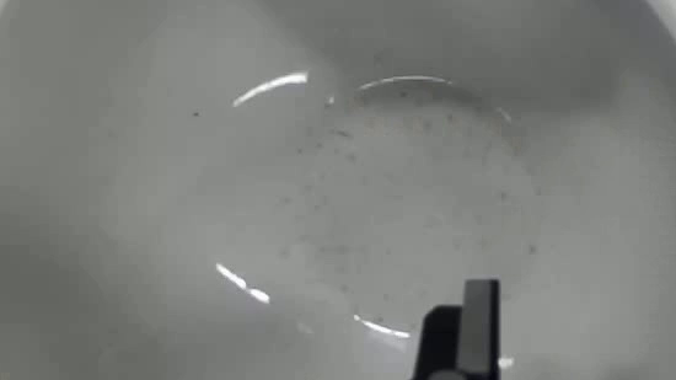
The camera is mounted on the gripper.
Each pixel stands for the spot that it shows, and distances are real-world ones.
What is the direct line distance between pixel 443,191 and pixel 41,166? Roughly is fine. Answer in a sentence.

I get 97 mm.

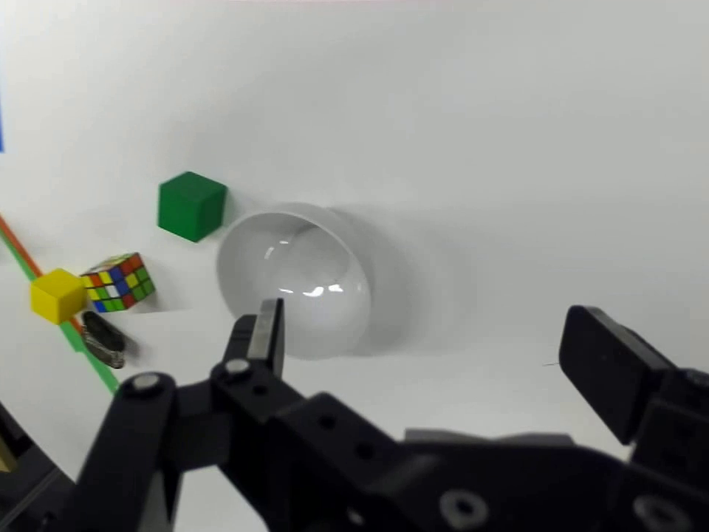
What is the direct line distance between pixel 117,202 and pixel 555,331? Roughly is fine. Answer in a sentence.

I get 495 mm.

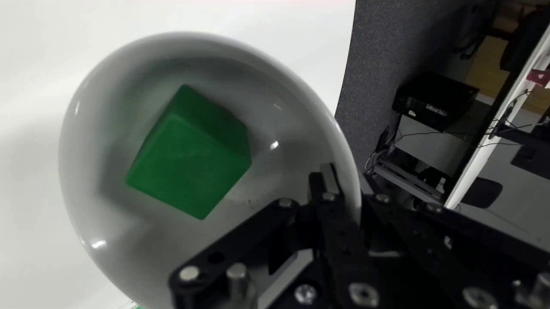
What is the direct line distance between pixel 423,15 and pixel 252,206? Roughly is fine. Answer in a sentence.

I get 2354 mm.

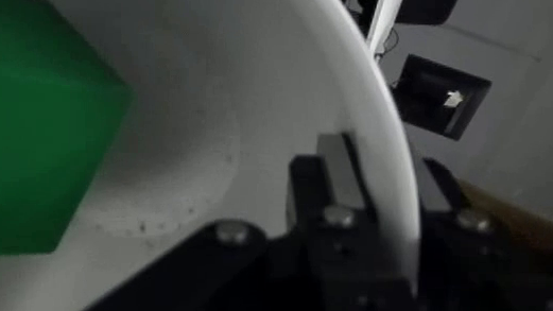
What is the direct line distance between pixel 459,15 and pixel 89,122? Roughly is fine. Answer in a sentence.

I get 4110 mm.

